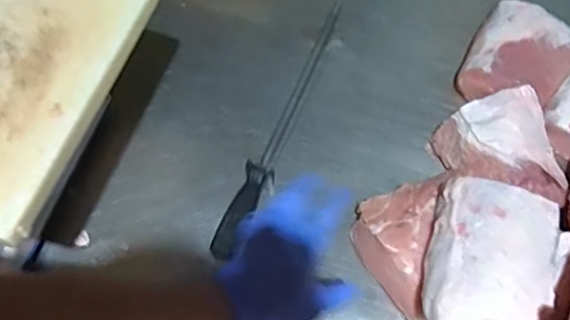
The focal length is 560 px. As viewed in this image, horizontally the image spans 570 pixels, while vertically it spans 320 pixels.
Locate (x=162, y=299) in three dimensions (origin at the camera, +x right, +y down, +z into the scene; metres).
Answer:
(-0.094, 0.108, 0.426)

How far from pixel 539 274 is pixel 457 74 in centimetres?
33.0

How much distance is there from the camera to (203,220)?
2.172ft

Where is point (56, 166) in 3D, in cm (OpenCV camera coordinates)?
(-20.3, 0.7, 50.1)

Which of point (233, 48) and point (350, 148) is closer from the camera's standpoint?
point (350, 148)

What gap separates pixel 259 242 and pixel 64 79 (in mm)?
240

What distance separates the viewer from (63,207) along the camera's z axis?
0.680 m

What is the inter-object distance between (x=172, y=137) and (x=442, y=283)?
0.378 metres

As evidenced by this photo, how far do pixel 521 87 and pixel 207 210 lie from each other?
1.343 ft

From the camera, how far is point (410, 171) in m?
0.718

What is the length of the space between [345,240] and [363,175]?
0.341 feet

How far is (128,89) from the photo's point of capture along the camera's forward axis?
77.0 cm

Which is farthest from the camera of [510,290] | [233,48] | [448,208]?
[233,48]

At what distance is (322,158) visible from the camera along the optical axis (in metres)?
0.717

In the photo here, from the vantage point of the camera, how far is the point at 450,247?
555 mm

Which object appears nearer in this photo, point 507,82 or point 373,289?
point 373,289

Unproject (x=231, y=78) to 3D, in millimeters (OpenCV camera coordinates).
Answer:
(-71, -108, 767)

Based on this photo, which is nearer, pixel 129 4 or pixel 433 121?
pixel 129 4

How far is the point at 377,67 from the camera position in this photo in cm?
78.6

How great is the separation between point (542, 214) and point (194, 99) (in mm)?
440

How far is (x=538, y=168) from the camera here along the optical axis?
64.4 cm

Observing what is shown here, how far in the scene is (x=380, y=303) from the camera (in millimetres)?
626

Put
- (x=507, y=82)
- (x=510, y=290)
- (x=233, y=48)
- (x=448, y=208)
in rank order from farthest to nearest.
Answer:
(x=233, y=48)
(x=507, y=82)
(x=448, y=208)
(x=510, y=290)
